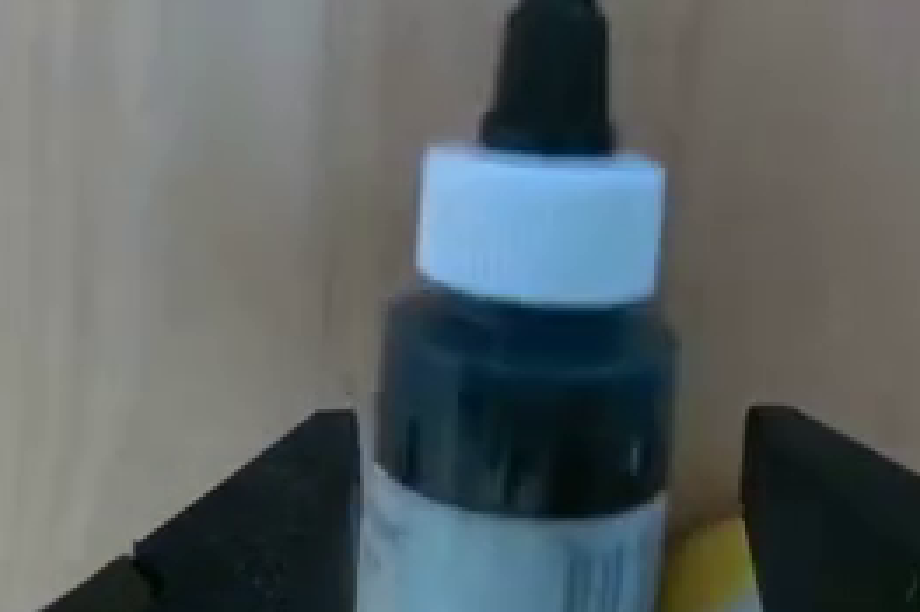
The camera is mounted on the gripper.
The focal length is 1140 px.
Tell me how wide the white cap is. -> about 1.6 cm
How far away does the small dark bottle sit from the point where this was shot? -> about 12.1 cm
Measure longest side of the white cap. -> about 2.6 cm
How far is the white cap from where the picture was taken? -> about 11.7 cm
